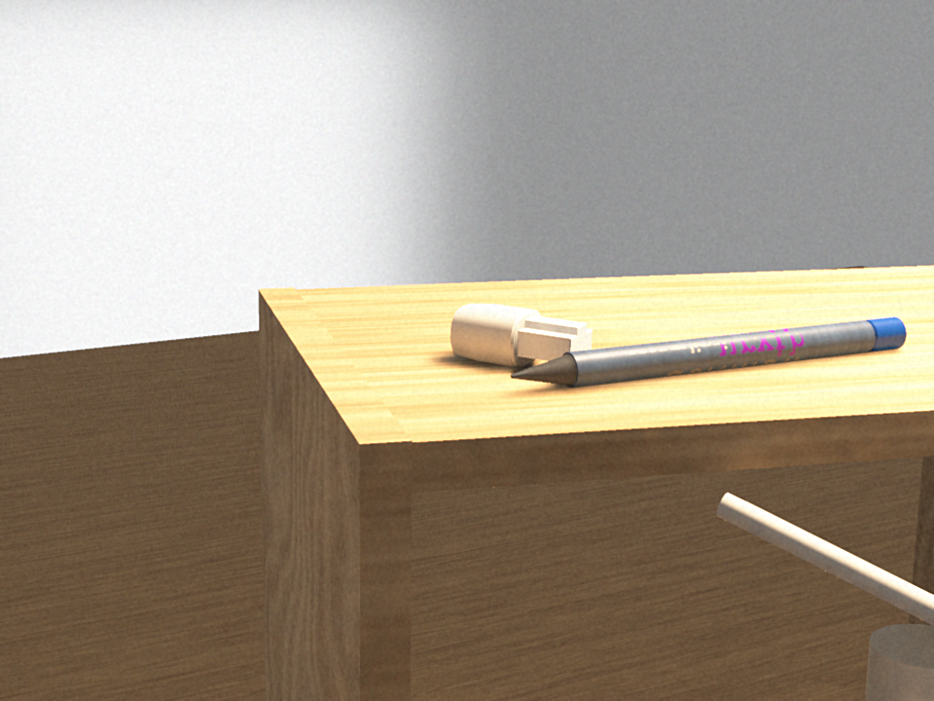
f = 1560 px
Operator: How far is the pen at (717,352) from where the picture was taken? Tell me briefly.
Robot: About 0.389 meters.
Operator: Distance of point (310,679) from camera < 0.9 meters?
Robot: Yes
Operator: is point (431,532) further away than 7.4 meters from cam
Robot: No
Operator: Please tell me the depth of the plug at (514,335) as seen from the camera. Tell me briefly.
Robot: The camera is 0.388 meters from the plug at (514,335).
